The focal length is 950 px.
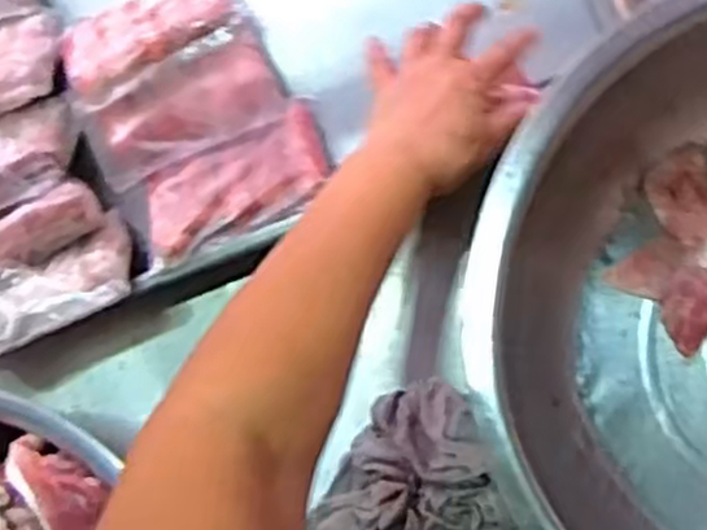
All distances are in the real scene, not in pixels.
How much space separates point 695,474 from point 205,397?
1.232 ft

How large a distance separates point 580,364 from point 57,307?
358 mm

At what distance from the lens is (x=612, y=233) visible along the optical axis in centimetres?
66.3

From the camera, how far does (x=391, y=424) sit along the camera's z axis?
66.0cm

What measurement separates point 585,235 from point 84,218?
0.35 m

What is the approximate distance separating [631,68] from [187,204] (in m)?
0.32

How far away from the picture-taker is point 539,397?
619mm

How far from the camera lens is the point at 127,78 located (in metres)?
0.72

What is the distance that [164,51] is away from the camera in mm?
714

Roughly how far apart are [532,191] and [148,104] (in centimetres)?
29.1

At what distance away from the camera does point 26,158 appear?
721 millimetres

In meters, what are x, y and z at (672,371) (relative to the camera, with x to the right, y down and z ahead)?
(0.226, 0.075, 0.649)

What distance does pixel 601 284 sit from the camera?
66.2cm

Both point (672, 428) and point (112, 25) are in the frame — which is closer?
point (672, 428)

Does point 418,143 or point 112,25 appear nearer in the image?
point 418,143

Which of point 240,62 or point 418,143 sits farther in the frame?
point 240,62

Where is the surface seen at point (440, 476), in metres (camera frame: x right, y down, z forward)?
(0.060, 0.144, 0.637)

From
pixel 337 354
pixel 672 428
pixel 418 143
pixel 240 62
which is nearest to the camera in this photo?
pixel 337 354

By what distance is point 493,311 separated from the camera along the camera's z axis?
1.852 feet

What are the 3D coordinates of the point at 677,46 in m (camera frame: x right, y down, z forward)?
(0.201, -0.136, 0.580)

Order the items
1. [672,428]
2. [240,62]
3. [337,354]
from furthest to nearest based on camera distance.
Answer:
[240,62], [672,428], [337,354]

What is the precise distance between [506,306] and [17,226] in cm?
34.9

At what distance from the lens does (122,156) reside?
2.330 ft
